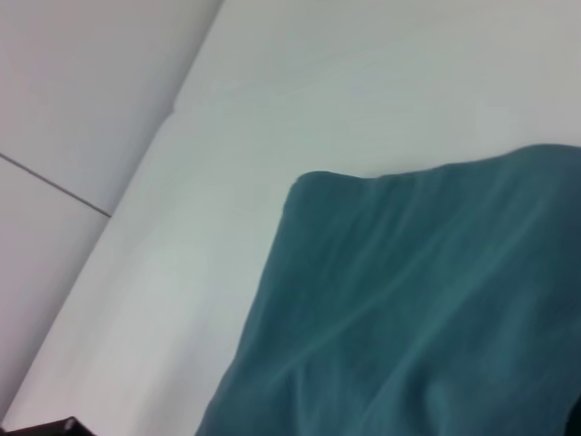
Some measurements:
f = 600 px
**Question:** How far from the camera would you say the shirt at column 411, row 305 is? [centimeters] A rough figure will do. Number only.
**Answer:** 32

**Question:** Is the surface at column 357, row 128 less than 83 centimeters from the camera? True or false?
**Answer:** true

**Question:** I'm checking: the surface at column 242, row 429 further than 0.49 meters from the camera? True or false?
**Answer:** false

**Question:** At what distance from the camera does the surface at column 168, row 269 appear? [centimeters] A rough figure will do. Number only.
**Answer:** 57

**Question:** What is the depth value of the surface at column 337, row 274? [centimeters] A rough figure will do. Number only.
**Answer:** 37

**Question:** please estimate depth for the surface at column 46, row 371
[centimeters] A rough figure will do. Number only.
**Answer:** 67

